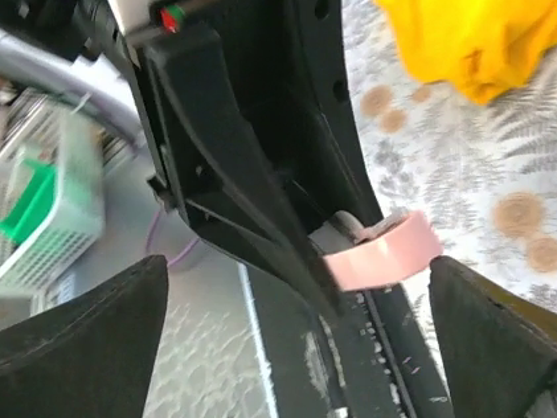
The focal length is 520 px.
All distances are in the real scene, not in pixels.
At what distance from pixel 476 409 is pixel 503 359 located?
0.021 meters

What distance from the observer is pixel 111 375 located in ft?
0.349

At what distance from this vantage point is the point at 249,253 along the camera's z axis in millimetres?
226

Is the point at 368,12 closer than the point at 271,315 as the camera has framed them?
No

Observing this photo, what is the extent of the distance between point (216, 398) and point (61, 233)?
38.4 cm

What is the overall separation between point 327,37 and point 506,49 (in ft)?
0.919

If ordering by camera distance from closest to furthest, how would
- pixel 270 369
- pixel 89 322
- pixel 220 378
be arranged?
pixel 89 322
pixel 270 369
pixel 220 378

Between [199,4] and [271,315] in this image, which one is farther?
[271,315]

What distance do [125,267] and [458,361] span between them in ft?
2.281

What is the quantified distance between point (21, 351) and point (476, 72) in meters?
0.426

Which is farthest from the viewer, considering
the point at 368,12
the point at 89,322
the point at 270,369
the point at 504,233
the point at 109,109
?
the point at 109,109

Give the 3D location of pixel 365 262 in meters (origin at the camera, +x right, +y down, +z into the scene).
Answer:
(0.031, 0.019, 0.180)

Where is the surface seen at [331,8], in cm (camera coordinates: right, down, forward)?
(1.9, -7.3, 18.6)

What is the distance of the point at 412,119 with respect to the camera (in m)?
0.523

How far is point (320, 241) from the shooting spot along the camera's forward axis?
0.213m

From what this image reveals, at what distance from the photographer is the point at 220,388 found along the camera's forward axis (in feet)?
1.789

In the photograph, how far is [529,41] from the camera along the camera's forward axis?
42.5 centimetres

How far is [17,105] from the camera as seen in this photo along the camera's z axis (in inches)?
48.36

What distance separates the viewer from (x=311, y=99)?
199 millimetres

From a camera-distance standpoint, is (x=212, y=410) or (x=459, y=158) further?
(x=212, y=410)

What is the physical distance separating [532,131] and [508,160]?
31 millimetres

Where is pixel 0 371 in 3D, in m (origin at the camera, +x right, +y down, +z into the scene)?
(-0.037, 0.022, 0.070)

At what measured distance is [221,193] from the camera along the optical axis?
0.219m
